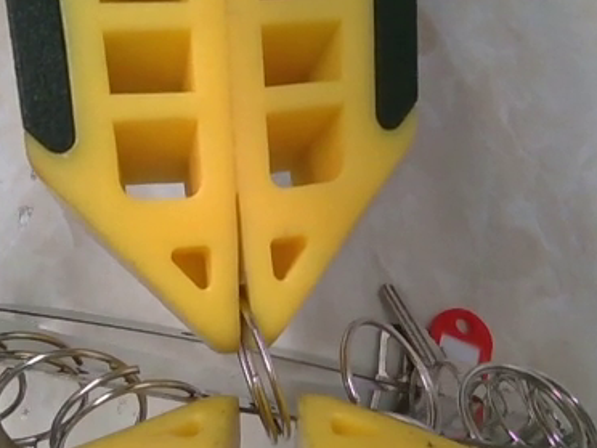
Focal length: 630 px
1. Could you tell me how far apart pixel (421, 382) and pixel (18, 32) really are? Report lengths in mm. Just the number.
180
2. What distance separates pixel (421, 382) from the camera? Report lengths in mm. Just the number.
217
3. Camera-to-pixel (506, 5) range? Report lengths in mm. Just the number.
278
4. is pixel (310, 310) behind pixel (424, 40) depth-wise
No
